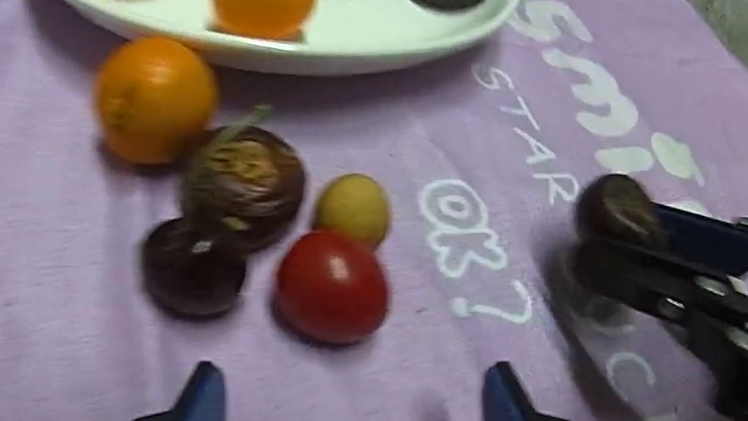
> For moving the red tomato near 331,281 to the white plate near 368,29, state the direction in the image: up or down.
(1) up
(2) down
(1) up
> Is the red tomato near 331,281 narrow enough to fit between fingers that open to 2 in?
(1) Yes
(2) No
(1) Yes
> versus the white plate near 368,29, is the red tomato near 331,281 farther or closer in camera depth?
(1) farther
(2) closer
(2) closer
